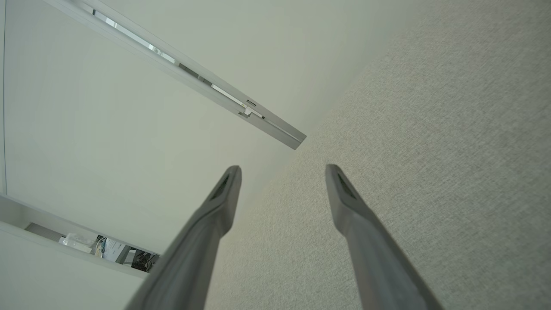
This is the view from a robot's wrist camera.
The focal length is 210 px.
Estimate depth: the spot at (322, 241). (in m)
about 0.258 m
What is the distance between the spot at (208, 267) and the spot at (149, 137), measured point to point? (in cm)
about 87.2 cm
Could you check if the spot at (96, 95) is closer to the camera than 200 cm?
yes
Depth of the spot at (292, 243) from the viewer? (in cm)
about 30.5 cm
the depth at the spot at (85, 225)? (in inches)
about 40.6 in
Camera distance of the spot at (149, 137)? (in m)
about 0.803 m
